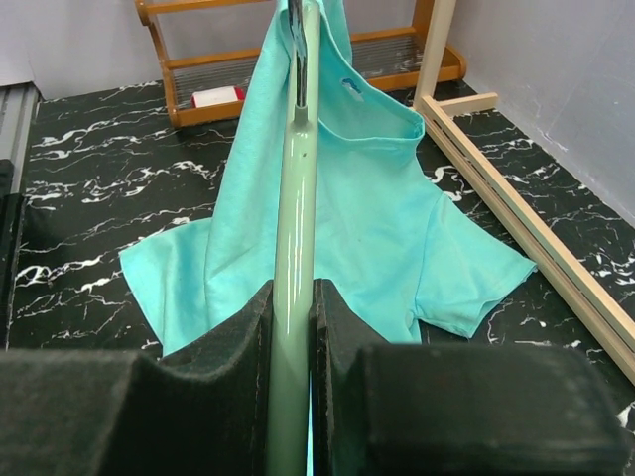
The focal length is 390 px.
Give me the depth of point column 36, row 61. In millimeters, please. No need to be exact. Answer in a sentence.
The depth is 649 mm.
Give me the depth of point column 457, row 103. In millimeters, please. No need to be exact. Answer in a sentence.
The depth is 606 mm.
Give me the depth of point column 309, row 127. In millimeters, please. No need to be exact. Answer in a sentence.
The depth is 138 mm.
